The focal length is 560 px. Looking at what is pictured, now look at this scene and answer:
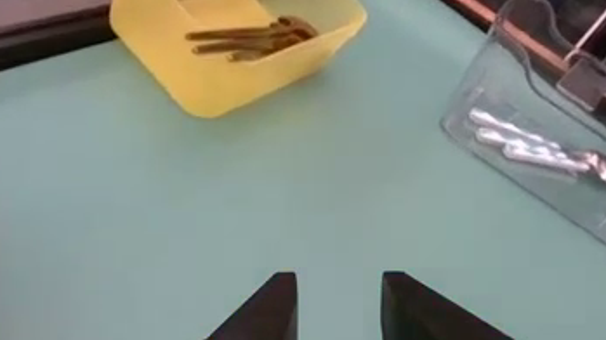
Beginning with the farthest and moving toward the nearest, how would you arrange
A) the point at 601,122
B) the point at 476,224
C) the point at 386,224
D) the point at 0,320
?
the point at 601,122
the point at 476,224
the point at 386,224
the point at 0,320

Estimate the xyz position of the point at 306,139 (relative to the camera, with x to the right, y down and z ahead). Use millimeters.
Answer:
(2, -23, 432)

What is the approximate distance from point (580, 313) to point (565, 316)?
0.019 meters

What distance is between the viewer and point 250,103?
0.438 metres

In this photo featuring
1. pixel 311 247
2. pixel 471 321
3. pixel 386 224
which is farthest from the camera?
pixel 386 224

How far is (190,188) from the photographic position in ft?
1.142

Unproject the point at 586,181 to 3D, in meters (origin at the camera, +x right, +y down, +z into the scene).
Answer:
(0.239, 0.010, 0.482)

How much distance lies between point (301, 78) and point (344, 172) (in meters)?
0.111

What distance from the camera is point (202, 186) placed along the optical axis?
1.160 feet

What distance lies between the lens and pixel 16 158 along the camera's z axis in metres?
0.311

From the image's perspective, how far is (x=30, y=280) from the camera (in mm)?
262

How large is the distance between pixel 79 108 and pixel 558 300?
361mm

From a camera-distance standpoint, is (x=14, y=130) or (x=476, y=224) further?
(x=476, y=224)

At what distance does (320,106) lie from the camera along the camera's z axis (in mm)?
472

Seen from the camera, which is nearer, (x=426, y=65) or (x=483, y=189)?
(x=483, y=189)

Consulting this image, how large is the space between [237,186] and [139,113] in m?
0.085

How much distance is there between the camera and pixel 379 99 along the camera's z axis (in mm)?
519

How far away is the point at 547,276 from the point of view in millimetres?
426

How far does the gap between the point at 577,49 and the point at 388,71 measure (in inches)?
7.97

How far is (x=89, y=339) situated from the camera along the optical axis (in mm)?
253

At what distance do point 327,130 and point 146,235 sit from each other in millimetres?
190

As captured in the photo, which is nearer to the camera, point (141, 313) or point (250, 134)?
point (141, 313)

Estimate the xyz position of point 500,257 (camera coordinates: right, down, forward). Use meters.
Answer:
(0.147, 0.066, 0.420)
